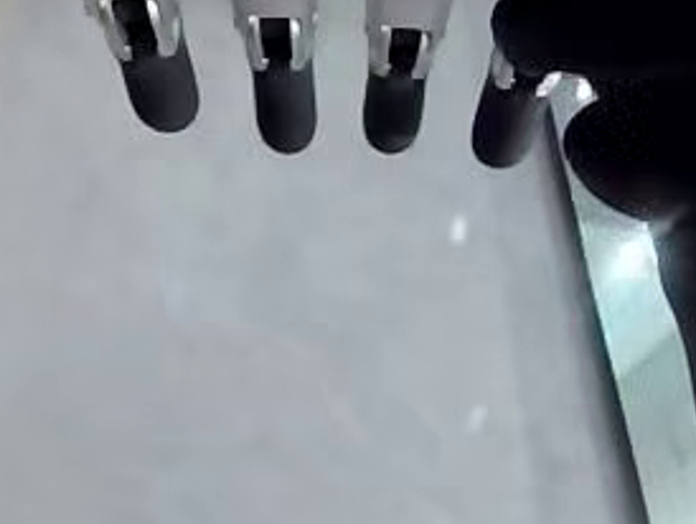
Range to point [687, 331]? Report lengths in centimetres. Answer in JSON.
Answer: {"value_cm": 7.4}
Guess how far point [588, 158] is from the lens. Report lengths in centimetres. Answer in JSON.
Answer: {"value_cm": 7.3}
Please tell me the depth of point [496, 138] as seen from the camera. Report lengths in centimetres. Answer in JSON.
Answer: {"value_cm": 17.1}
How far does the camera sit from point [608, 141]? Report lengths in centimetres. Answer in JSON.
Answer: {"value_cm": 6.9}
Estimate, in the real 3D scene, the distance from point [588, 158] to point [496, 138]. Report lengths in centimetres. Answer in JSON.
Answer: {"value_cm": 10.1}
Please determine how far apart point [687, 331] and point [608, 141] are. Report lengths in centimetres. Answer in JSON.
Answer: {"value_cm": 2.0}
